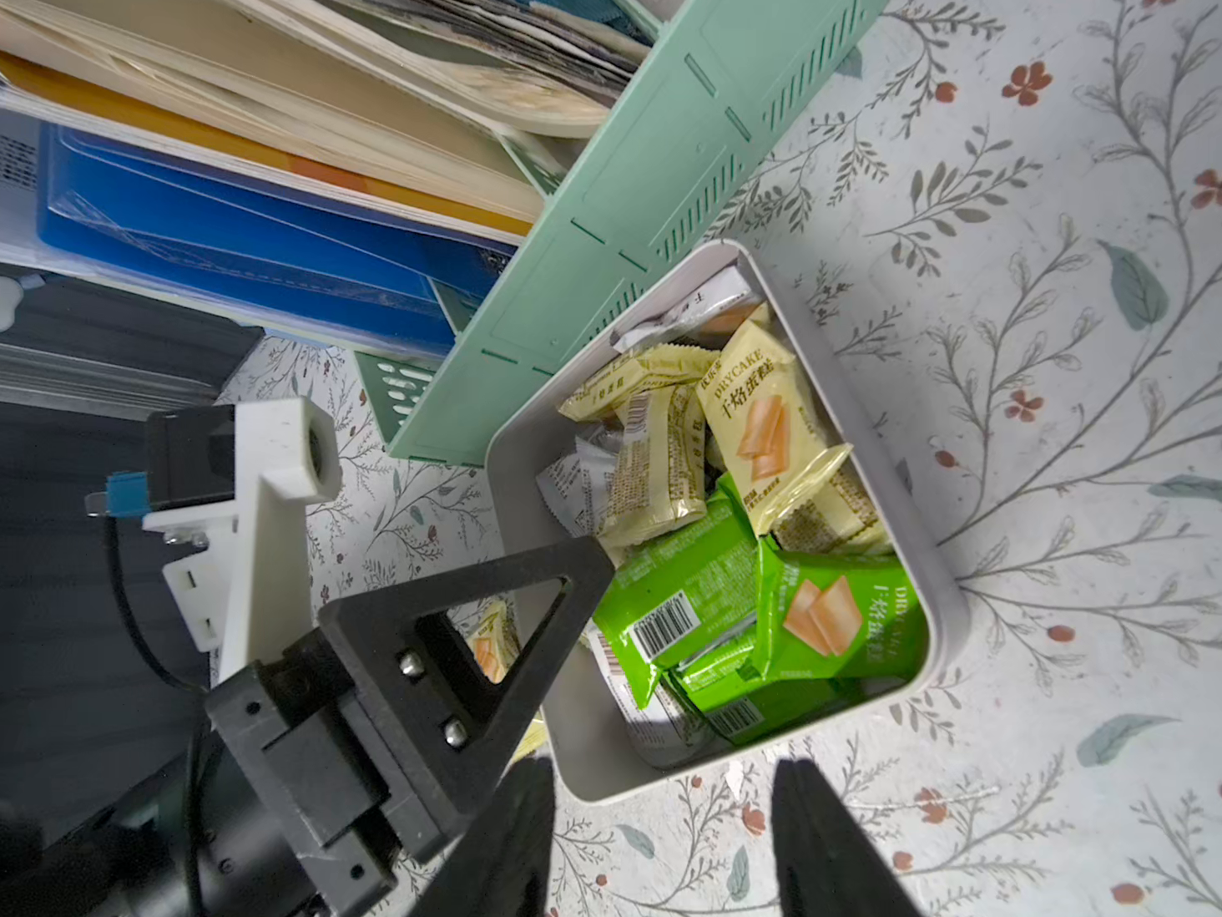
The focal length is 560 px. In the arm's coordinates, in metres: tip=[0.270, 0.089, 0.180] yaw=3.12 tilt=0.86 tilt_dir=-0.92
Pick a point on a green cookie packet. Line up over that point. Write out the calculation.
Green cookie packet: pixel (839, 608)
Where the gripper would land: (903, 667)
Gap right in the picture ≈ -0.015 m
Gap up in the picture ≈ 0.022 m
Picture right, in the arm's axes = (cos(yaw), sin(yaw)) = (cos(3.12), sin(3.12)) = (-1.000, 0.022)
Picture up, in the arm's axes = (-sin(yaw), cos(yaw)) = (-0.022, -1.000)
Move = gap right · picture right + gap up · picture up = -0.015 · (-1.000, 0.022) + 0.022 · (-0.022, -1.000) = (0.015, -0.022) m
New position = tip + move = (0.270, 0.089) + (0.015, -0.022) = (0.285, 0.067) m
Length of the move = √(0.015² + (-0.022)²) = 0.027 m
Lined up before moving (within 0.02 m)? 0.027 ≥ 0.02, so no
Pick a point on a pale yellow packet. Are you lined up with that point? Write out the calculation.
Pale yellow packet: pixel (667, 364)
Where the gripper would land: (903, 667)
Gap right in the picture ≈ -0.086 m
Gap up in the picture ≈ 0.120 m
Picture right, in the arm's axes = (cos(yaw), sin(yaw)) = (cos(3.12), sin(3.12)) = (-1.000, 0.022)
Picture up, in the arm's axes = (-sin(yaw), cos(yaw)) = (-0.022, -1.000)
Move = gap right · picture right + gap up · picture up = -0.086 · (-1.000, 0.022) + 0.120 · (-0.022, -1.000) = (0.083, -0.122) m
New position = tip + move = (0.270, 0.089) + (0.083, -0.122) = (0.353, -0.033) m
Length of the move = √(0.083² + (-0.122)²) = 0.148 m
Lined up (within 0.02 m)? 0.148 ≥ 0.02, so no
